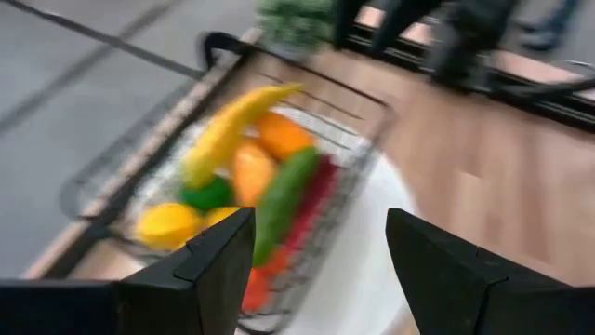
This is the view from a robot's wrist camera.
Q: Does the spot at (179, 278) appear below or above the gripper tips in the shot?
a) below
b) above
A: a
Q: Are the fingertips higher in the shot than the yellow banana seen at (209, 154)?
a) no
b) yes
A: a
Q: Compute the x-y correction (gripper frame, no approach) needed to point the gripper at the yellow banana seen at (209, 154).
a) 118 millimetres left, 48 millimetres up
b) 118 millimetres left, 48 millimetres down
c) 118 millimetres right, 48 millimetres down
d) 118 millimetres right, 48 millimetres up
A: b
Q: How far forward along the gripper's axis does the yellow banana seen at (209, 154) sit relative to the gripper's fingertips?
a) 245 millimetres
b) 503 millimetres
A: a
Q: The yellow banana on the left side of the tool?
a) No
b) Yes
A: b
